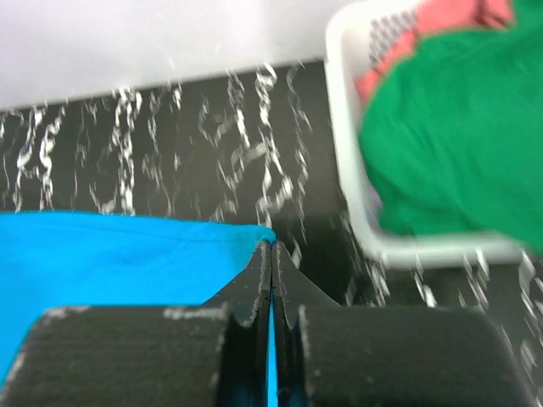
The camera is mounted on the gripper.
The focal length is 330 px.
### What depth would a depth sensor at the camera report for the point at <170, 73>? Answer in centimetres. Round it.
48 cm.

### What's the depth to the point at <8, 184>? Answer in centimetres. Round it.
50 cm.

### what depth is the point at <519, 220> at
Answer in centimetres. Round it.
24 cm.

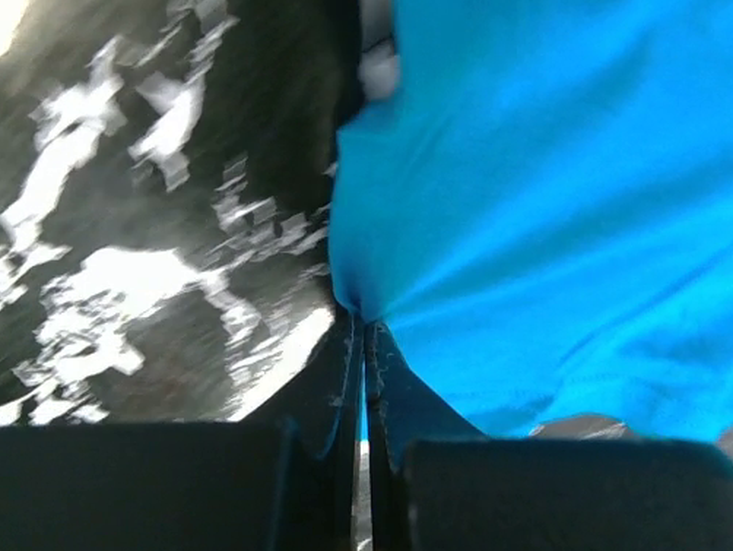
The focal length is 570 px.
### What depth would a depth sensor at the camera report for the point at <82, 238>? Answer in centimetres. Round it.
12 cm.

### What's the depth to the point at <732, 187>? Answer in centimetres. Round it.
14 cm.

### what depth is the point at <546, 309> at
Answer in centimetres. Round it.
16 cm.

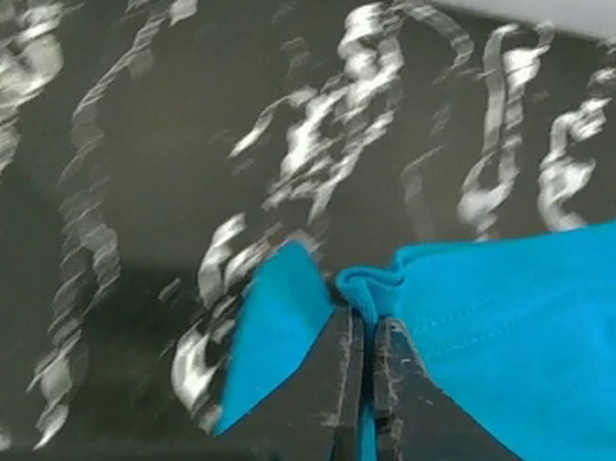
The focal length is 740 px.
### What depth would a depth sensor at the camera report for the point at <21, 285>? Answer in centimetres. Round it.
32 cm.

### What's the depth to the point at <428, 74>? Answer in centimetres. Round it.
35 cm.

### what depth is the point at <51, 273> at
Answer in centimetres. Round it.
32 cm.

